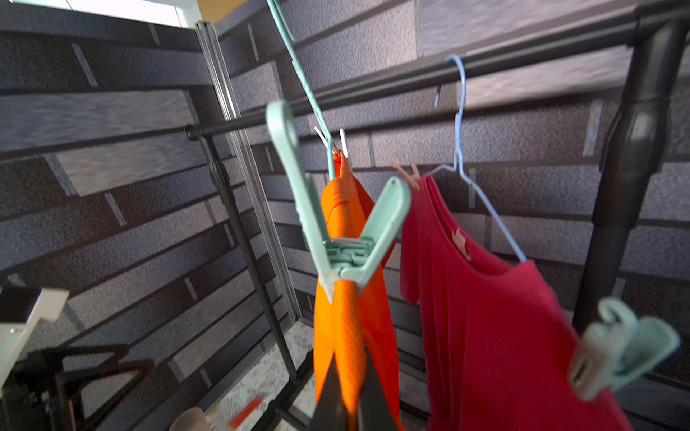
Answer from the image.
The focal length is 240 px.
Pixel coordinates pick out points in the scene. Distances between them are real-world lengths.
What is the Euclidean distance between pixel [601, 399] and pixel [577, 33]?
24 cm.

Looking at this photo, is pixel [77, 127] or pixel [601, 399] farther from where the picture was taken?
Pixel [77, 127].

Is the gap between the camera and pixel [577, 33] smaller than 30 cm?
Yes.

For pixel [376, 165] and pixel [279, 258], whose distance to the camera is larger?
Pixel [279, 258].

